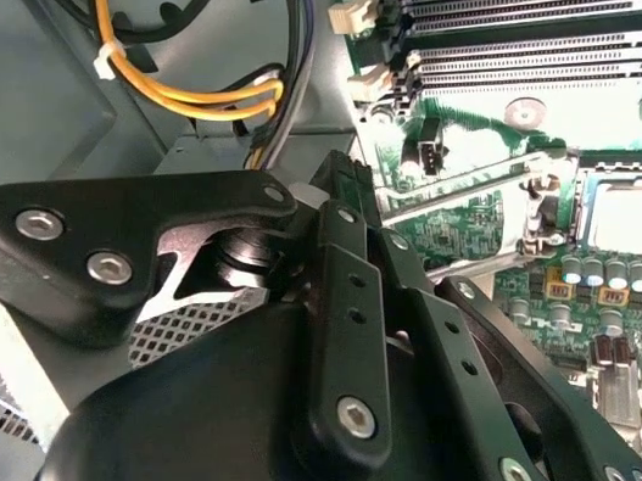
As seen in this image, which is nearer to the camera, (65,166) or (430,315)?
(430,315)

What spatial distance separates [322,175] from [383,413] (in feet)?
0.308

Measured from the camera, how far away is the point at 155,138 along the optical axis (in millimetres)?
224

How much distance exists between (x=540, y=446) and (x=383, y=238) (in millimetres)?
58

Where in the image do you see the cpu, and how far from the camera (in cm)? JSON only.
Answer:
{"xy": [637, 218], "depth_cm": 15.3}

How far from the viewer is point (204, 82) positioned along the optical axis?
0.187 m

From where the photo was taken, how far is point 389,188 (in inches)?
7.42

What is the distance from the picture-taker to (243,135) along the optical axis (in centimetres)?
20.3

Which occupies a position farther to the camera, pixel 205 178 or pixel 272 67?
pixel 272 67

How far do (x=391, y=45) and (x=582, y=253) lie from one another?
0.115 meters

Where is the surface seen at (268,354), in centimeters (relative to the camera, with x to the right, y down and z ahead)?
(-0.9, 1.9, 7.9)

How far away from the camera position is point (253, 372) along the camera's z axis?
0.074m

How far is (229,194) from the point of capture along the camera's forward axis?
0.342ft

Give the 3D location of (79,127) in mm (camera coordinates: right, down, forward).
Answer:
(-94, -44, 184)

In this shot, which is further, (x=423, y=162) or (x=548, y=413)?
(x=423, y=162)

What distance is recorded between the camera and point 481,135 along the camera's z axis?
0.155m

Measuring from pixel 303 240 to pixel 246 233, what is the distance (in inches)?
0.56

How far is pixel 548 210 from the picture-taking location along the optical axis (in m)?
0.171
